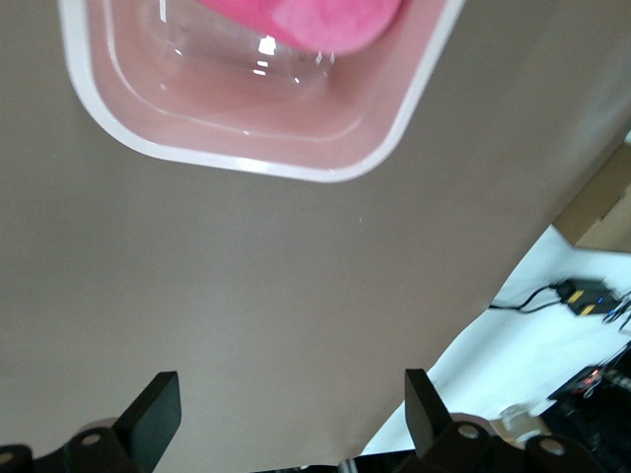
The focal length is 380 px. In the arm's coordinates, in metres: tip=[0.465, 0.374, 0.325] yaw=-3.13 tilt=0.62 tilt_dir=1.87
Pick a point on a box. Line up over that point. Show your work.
Box: pixel (246, 163)
Where the gripper would land: (254, 168)
Error right in the image: about -0.005 m
Error up in the image: about 0.005 m
Image right, in the arm's axes = (cos(yaw), sin(yaw)) = (cos(-3.13), sin(-3.13)) = (-1.000, -0.012)
Image up, in the arm's axes = (-sin(yaw), cos(yaw)) = (0.012, -1.000)
Move = error right * image right + error up * image up = -0.005 * (-1.000, -0.012) + 0.005 * (0.012, -1.000) = (0.005, -0.005) m
Goal = tip + move = (0.465, 0.374) + (0.005, -0.005) = (0.470, 0.369) m
Length of the move = sqrt(0.005^2 + (-0.005)^2) = 0.007 m
Lined up before the move (within 0.02 m)? 0.007 < 0.02, so yes
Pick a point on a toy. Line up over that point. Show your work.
Toy: pixel (315, 20)
Where the gripper would land: (254, 168)
Error right in the image: about 0.066 m
Error up in the image: about 0.086 m
Image right, in the arm's axes = (cos(yaw), sin(yaw)) = (cos(-3.13), sin(-3.13)) = (-1.000, -0.012)
Image up, in the arm's axes = (-sin(yaw), cos(yaw)) = (0.012, -1.000)
Move = error right * image right + error up * image up = 0.066 * (-1.000, -0.012) + 0.086 * (0.012, -1.000) = (-0.065, -0.087) m
Goal = tip + move = (0.465, 0.374) + (-0.065, -0.087) = (0.400, 0.287) m
Length of the move = sqrt((-0.065)^2 + (-0.087)^2) = 0.109 m
Lined up before the move (within 0.02 m)? 0.109 >= 0.02, so no
